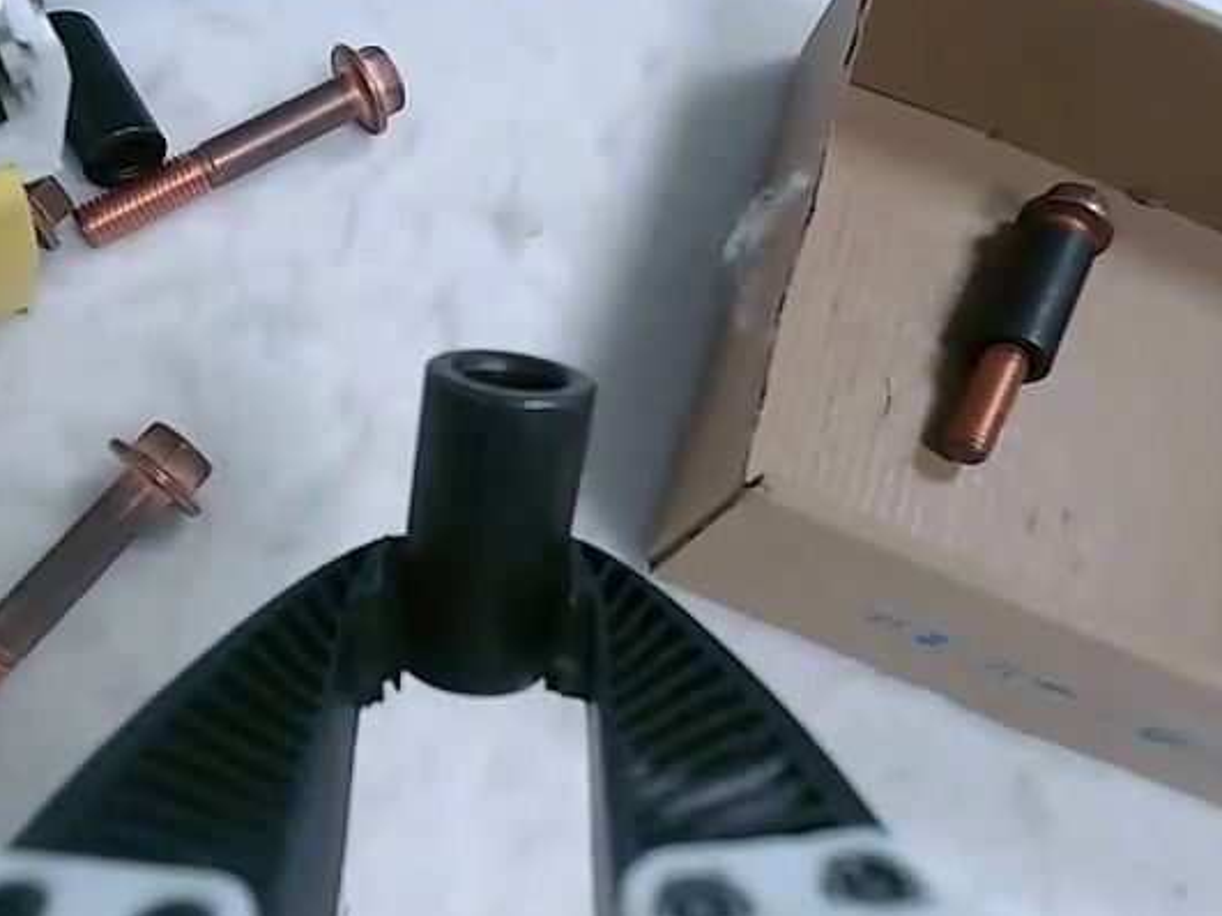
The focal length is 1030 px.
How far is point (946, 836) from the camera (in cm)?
19.3
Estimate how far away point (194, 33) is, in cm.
23.8
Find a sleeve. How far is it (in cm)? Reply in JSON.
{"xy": [1025, 311], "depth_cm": 22.4}
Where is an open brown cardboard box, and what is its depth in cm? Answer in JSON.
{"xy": [967, 597], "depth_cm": 16.3}
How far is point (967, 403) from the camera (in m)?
0.222
